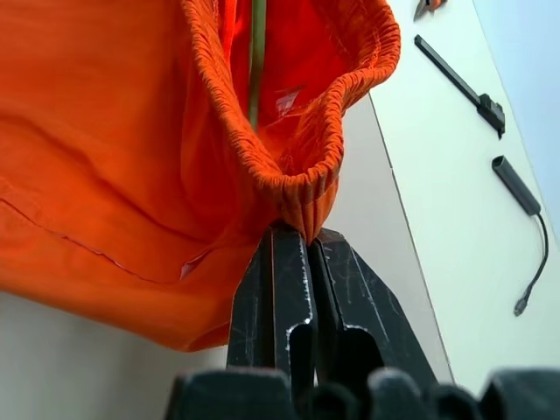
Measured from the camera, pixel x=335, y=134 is 76 mm away.
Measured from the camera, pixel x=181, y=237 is 150 mm away.
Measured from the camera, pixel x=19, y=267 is 130 mm away.
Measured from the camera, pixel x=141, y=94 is 188 mm away.
